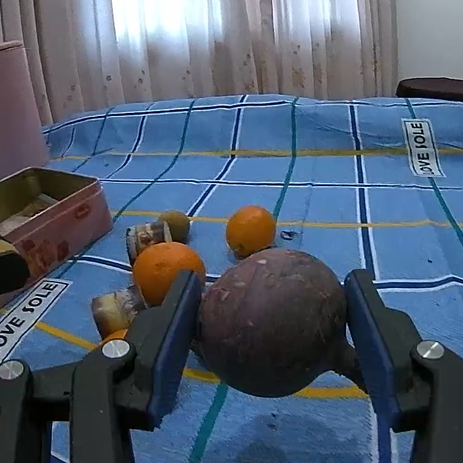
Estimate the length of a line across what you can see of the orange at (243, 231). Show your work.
Physical size ≈ 3.8 cm
Edges: (226, 239), (274, 219)
Apparent size = √((274 - 226)² + (239 - 219)²) = 52 px
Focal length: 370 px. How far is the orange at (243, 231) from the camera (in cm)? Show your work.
Distance from the camera = focal length × physical size / apparent size = 370 × 3.8 / 52 = 27.0 cm
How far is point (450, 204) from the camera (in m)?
0.307
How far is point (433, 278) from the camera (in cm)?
21.4
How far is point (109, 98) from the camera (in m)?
1.148
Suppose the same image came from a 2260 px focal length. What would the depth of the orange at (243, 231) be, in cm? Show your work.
Distance from the camera = focal length × physical size / apparent size = 2260 × 3.8 / 52 = 165.2 cm
